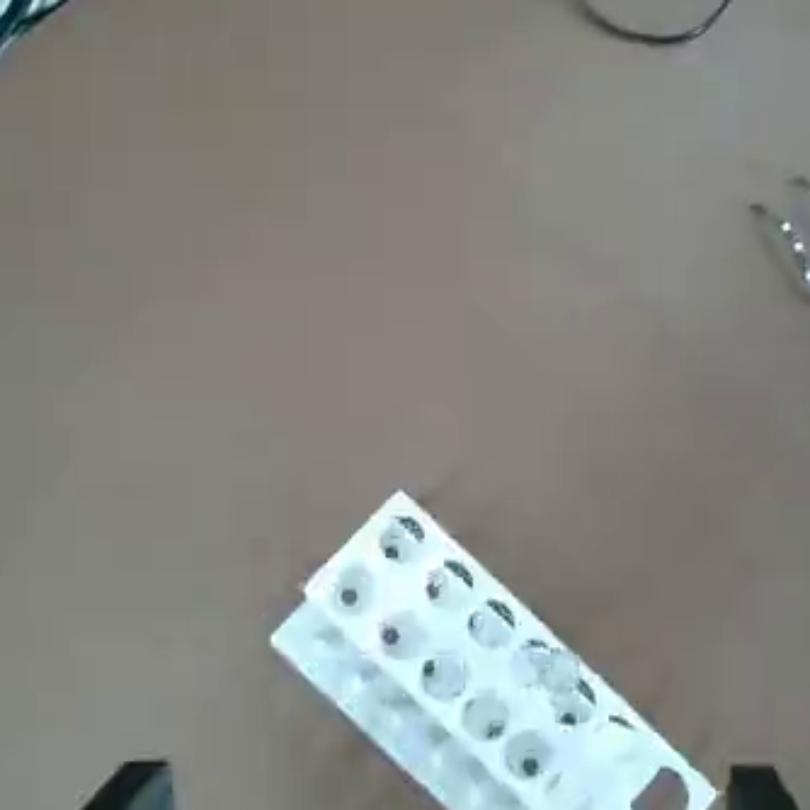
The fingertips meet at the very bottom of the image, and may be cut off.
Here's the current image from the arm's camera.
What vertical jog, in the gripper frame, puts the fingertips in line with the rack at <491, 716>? In the gripper's frame, the vertical correction needed to align with the rack at <491, 716> is 106mm down.
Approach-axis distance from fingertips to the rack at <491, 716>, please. The rack at <491, 716> lies ahead of the gripper tips, along the gripper axis, by 293mm.
